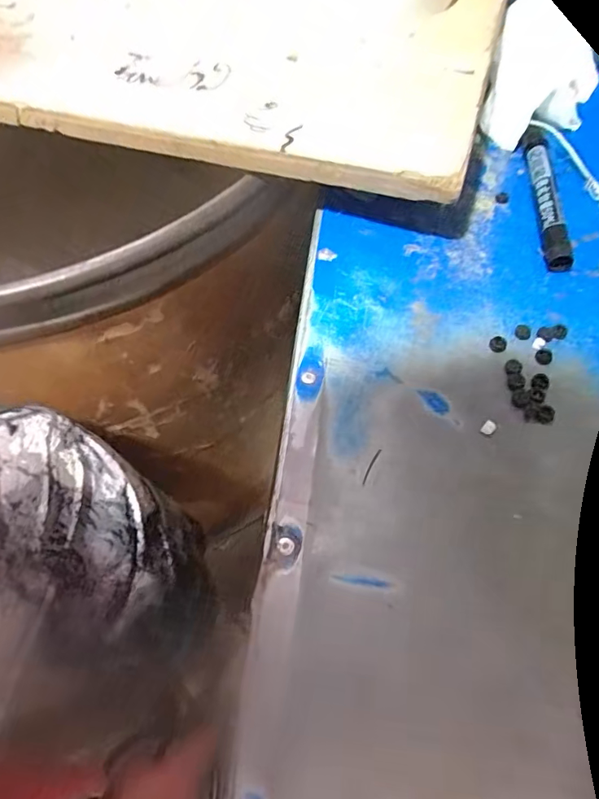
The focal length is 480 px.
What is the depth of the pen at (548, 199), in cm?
30.8
